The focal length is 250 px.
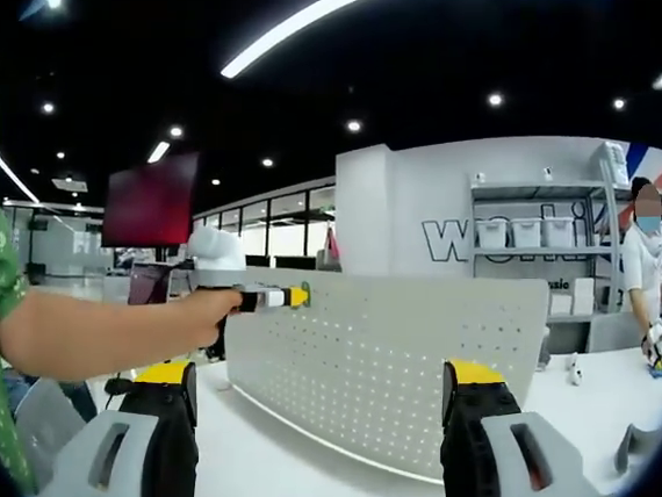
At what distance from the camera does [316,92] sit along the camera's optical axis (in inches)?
94.76

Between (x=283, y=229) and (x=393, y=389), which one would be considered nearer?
(x=393, y=389)

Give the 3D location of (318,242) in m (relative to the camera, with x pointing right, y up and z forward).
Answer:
(-0.204, 0.107, 4.136)

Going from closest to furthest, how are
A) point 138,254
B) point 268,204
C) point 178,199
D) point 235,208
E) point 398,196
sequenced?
point 178,199 → point 398,196 → point 138,254 → point 268,204 → point 235,208

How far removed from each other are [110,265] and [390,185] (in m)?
5.605

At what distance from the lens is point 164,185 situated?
0.740m

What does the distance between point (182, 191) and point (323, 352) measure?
2.330 ft

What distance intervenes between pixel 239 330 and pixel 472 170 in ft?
9.000

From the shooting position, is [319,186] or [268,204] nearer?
[319,186]

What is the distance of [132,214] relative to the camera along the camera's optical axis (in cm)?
74.9

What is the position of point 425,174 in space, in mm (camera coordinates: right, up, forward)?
(1121, 869, 2662)

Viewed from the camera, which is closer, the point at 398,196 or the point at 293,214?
the point at 398,196

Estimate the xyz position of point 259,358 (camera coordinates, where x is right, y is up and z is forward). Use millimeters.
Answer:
(-169, -263, 529)

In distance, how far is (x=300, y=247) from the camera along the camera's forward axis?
4368 millimetres

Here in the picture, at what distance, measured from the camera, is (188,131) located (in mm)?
2944

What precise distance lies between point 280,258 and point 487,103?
13.104 ft

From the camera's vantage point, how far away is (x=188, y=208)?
0.727 m

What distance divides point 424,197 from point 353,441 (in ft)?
8.870

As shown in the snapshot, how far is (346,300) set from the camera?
1.290 ft

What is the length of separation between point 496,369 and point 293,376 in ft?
1.268

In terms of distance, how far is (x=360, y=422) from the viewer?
0.358 metres

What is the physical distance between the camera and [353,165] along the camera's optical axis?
2.967 meters

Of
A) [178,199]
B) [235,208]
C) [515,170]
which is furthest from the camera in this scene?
[235,208]
